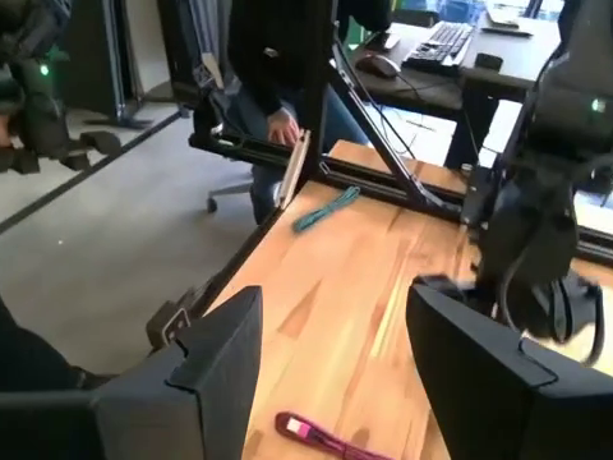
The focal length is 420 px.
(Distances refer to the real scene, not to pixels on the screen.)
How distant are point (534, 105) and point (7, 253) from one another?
2020mm

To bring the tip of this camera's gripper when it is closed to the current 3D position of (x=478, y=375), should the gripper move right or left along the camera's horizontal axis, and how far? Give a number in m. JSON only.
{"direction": "right", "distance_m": 0.021}

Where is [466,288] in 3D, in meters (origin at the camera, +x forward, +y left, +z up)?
(0.401, -0.155, -0.056)

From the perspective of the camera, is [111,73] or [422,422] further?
[111,73]

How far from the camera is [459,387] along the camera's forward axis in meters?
0.079

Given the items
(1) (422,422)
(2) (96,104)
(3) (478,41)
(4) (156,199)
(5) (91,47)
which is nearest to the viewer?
(1) (422,422)

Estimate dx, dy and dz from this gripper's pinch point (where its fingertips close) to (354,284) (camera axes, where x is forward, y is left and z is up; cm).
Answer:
(52.3, -6.3, -6.4)

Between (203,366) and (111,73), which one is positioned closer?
(203,366)

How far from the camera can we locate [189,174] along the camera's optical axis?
225.5 centimetres

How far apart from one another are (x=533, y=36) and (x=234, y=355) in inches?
54.93

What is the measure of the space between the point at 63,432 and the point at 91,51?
9.618ft

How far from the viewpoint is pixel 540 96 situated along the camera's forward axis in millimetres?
335

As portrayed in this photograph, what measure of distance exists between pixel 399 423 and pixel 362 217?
372mm

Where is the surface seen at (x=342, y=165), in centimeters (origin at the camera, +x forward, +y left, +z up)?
(85.1, -7.4, 13.2)

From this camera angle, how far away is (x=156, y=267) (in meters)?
1.719

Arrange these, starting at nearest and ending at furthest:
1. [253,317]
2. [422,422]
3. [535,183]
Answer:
1. [253,317]
2. [535,183]
3. [422,422]

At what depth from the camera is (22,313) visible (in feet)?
4.923

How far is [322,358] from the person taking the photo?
1.750 ft

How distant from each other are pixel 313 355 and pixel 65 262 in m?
1.554

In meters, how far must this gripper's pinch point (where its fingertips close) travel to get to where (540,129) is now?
0.304

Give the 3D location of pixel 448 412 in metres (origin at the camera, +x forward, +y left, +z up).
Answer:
(0.084, -0.029, -0.037)

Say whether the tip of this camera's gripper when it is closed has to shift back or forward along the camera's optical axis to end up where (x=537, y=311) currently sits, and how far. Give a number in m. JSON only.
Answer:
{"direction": "forward", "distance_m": 0.251}

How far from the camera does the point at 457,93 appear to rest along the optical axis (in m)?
1.060

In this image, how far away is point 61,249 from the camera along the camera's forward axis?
5.766 feet

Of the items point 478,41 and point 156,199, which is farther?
point 156,199

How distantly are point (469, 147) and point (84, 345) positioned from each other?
139.0cm

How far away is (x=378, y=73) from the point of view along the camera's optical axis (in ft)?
3.643
